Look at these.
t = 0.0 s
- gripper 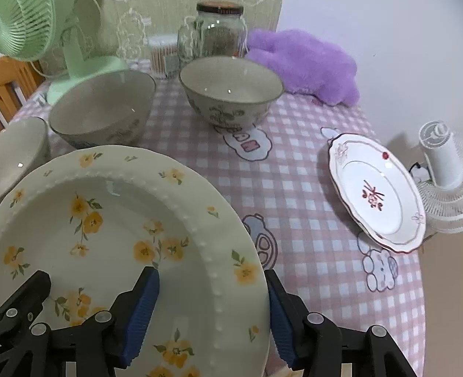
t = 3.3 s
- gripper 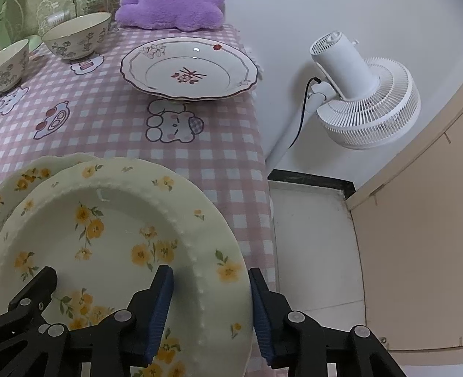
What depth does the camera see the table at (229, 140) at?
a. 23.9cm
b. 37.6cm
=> a. 23.9cm
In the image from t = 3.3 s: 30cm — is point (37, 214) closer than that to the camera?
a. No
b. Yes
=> b. Yes
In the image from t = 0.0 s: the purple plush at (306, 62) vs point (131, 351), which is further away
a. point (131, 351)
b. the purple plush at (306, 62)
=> b. the purple plush at (306, 62)
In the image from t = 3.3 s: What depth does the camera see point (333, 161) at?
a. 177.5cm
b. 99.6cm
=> b. 99.6cm
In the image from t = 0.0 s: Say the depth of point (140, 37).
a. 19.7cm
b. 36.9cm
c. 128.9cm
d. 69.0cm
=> b. 36.9cm
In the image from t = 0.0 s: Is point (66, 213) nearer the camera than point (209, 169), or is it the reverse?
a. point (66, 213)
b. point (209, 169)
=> a. point (66, 213)
